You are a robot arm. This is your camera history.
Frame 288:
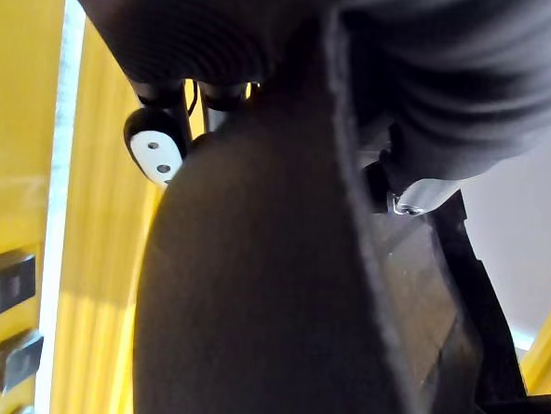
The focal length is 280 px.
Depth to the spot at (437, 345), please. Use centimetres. It's 10 cm away.
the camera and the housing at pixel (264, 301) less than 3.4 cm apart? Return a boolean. False
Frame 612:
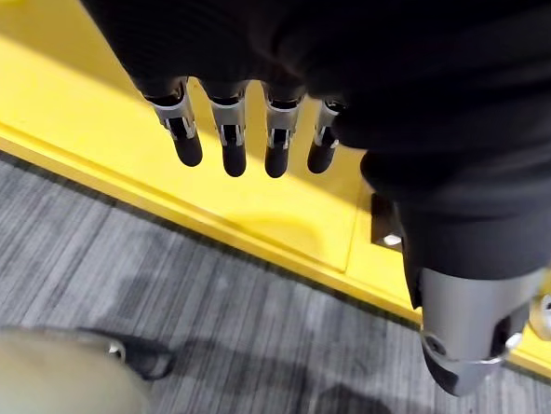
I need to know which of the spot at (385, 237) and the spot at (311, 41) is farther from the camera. Probably the spot at (385, 237).
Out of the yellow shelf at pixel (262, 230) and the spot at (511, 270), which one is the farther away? My answer is the yellow shelf at pixel (262, 230).
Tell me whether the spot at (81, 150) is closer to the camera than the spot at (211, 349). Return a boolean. True
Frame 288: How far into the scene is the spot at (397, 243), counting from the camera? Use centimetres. Approximately 11 cm.
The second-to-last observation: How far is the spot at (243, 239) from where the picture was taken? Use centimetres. 7 cm.
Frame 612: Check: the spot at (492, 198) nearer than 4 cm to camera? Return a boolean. False
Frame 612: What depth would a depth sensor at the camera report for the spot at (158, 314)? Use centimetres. The depth is 53 cm.
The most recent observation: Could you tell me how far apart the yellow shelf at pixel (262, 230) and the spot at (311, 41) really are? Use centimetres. Roughly 37 cm.
